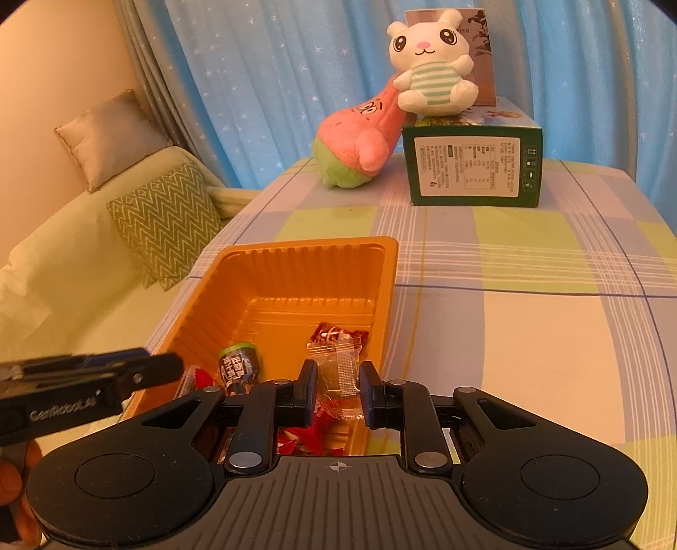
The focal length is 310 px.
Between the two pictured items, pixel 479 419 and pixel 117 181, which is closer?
pixel 479 419

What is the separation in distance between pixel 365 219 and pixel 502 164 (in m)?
0.220

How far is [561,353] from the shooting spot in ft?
0.789

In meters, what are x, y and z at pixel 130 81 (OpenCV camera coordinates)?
(-1.026, -1.049, 1.054)

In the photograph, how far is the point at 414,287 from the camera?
34.7 cm

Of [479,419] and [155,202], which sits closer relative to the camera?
[479,419]

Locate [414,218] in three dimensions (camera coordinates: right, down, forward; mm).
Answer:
(111, -108, 439)

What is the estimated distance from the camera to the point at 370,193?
525mm

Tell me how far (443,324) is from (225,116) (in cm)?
120.9

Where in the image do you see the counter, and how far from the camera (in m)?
(529, 339), 0.263 m

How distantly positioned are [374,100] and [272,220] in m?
0.294

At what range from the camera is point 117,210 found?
94.6cm

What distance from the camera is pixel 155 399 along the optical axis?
0.806 ft

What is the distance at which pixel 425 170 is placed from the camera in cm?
42.0

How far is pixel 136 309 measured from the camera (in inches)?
40.46

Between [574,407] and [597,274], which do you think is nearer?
[574,407]

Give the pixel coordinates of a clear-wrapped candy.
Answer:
(339, 366)

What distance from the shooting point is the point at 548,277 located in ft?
1.001

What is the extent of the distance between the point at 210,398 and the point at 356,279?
0.266 m
